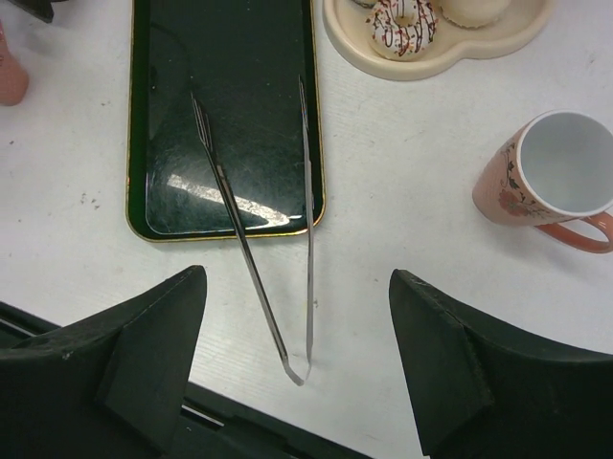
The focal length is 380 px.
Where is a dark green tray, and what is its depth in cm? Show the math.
Pixel: (237, 52)
Edge pixels: (130, 120), (318, 120)
Apparent size = 318 - 130 = 188 px
Real size: about 18.2 cm
Distance = focal length * real size / apparent size = 380 * 18.2 / 188 = 36.8 cm
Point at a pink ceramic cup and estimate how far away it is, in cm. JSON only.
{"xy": [548, 177], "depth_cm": 33.3}
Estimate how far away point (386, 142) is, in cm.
37.7
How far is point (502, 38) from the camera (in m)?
0.385
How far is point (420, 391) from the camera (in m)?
0.110
